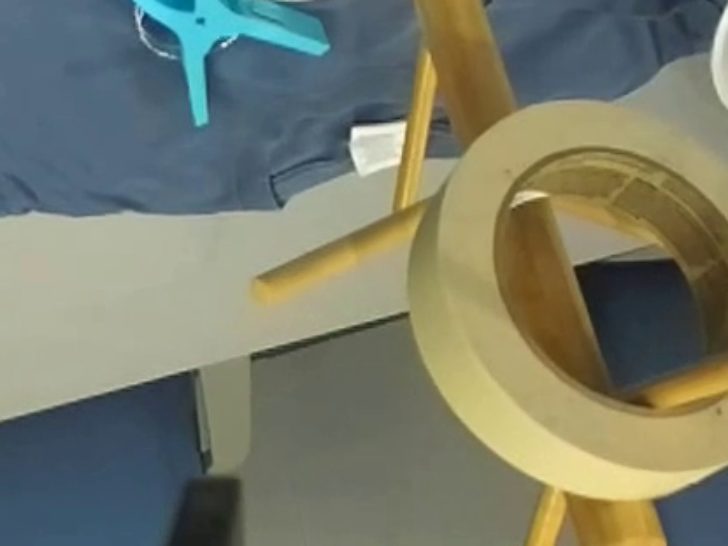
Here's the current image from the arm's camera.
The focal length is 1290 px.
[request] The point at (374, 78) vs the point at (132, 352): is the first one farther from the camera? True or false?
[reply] False
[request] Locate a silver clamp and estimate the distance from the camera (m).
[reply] No silver clamp in this image
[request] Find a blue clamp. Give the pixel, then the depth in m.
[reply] (195, 2), 0.600 m
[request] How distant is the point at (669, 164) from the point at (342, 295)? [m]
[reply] 0.521 m
